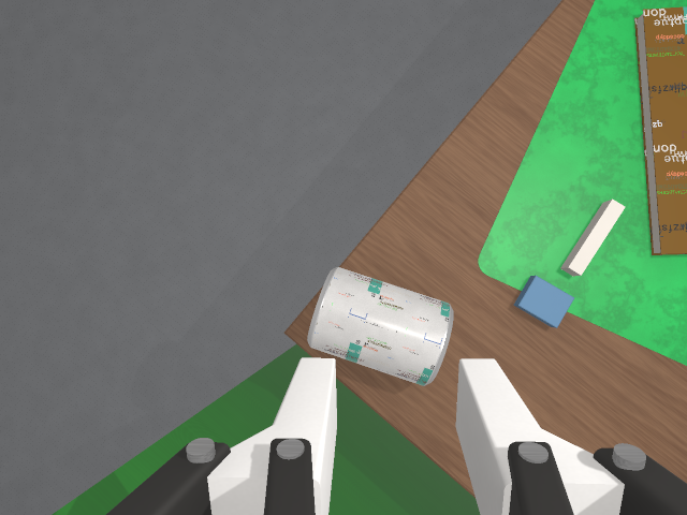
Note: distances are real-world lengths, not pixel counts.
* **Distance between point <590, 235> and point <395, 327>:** 0.202 metres
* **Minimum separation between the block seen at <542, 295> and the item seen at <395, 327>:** 0.064 metres
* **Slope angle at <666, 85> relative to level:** 0°
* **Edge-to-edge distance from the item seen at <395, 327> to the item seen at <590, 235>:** 0.113 metres
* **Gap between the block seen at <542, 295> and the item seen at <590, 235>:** 0.020 metres
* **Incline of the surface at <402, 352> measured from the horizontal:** 20°
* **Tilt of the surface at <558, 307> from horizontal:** 0°
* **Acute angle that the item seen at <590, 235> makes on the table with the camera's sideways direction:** 56°
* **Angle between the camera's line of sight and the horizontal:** 85°
